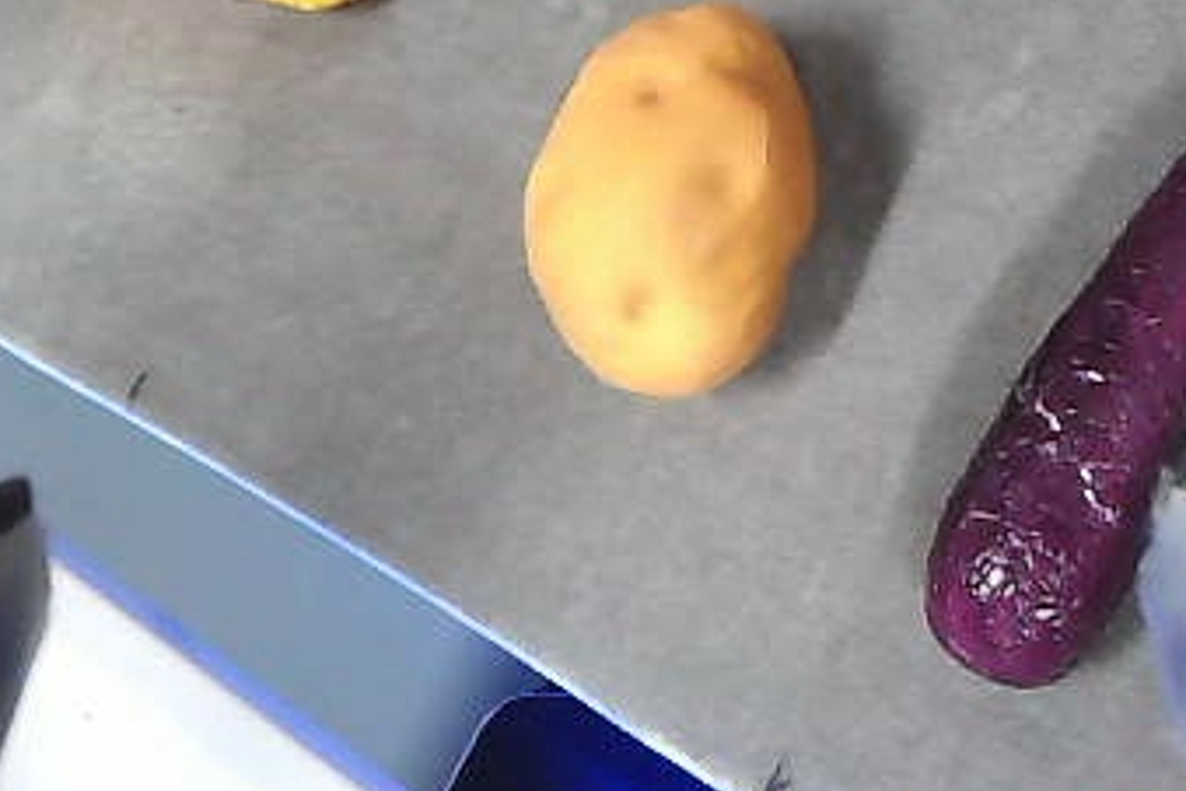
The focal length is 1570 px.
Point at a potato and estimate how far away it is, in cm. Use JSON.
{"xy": [669, 187], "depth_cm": 34.4}
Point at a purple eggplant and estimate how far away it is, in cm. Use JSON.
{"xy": [1044, 526], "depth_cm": 31.0}
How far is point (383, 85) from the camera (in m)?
0.459
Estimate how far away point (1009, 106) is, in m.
0.378
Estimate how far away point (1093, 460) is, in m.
0.310
